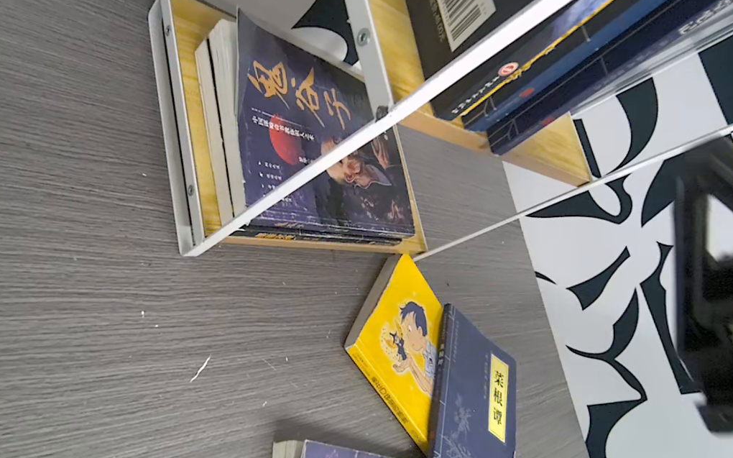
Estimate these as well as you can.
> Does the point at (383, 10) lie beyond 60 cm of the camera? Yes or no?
no
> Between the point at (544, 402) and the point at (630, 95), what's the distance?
49.5 cm or so.
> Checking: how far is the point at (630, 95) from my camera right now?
The depth is 89.4 cm.
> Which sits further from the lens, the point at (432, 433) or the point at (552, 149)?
The point at (432, 433), it's more distant.
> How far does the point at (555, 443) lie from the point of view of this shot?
Maybe 72.7 cm.
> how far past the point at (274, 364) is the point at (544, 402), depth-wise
About 35.6 cm further away.
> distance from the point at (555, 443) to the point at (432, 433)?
It comes to 33.4 cm.
